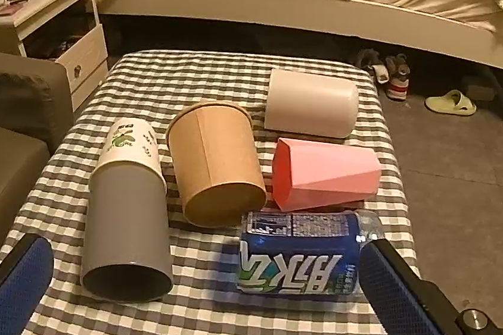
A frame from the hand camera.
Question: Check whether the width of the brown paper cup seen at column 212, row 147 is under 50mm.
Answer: No

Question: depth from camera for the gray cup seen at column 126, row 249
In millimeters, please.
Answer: Approximately 244mm

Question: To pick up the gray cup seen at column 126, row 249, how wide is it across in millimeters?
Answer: Approximately 64mm

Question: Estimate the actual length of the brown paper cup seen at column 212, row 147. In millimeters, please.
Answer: Approximately 114mm

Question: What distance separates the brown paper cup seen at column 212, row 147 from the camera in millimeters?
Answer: Approximately 307mm

